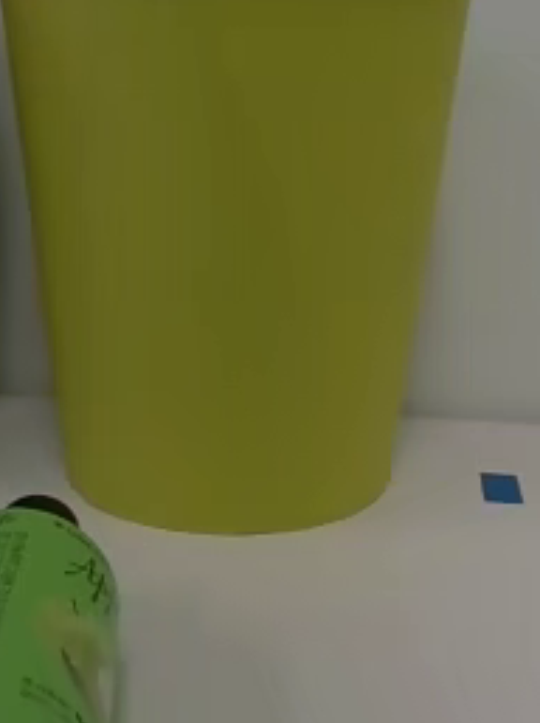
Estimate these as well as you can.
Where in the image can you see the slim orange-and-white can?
not in frame
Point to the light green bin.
x=229, y=246
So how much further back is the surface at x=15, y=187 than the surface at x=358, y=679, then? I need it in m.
about 0.249 meters
